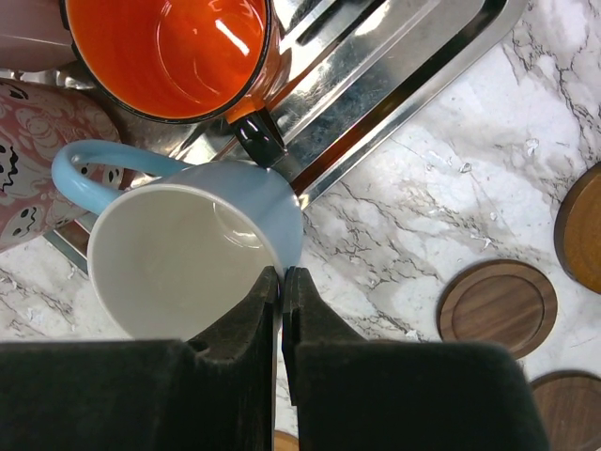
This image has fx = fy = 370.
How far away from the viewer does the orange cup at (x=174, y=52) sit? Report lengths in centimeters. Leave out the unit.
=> 22.6
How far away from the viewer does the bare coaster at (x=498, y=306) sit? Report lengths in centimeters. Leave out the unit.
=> 27.7
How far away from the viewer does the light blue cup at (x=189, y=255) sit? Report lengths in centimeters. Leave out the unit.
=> 19.7
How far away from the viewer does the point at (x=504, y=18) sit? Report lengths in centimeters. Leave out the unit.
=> 21.7
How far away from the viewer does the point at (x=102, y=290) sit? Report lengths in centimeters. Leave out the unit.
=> 15.1
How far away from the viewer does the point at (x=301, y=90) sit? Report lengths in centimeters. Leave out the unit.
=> 24.0
